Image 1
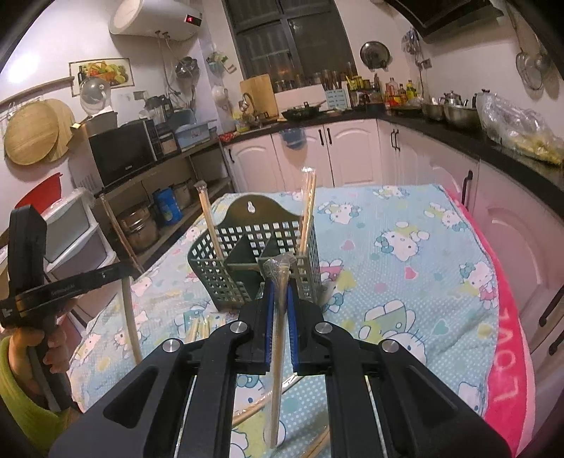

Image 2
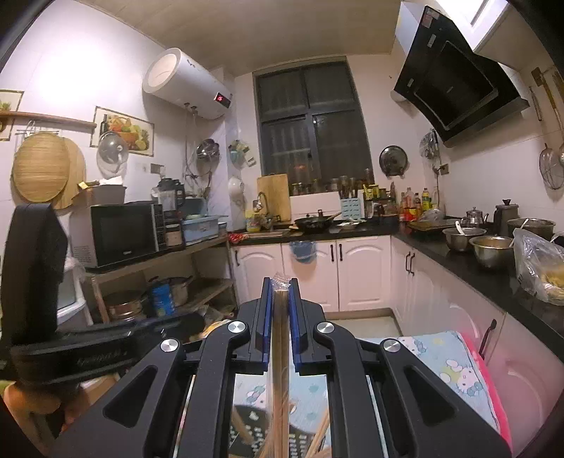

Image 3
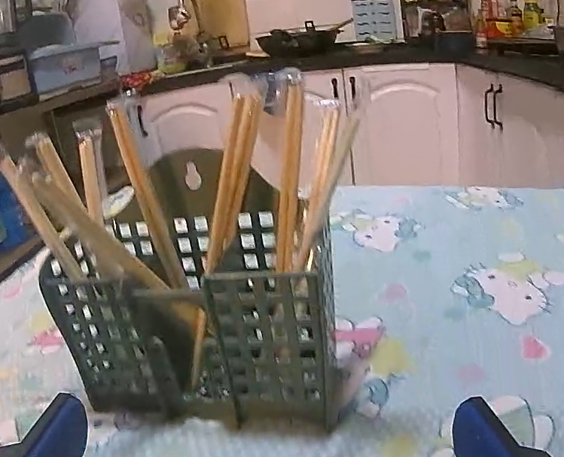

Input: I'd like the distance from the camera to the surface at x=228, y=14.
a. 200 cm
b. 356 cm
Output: a
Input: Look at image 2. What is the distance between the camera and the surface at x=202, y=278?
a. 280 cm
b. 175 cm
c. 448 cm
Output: b
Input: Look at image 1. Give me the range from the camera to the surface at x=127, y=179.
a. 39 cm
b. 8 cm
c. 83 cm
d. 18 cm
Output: c
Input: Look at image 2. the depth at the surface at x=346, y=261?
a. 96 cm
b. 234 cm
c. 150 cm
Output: c
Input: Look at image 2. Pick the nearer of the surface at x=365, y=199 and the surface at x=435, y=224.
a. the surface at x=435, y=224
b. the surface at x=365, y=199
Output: a
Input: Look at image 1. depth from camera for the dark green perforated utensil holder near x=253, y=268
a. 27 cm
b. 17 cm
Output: a
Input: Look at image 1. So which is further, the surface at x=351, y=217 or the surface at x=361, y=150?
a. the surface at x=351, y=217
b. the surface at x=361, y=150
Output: b
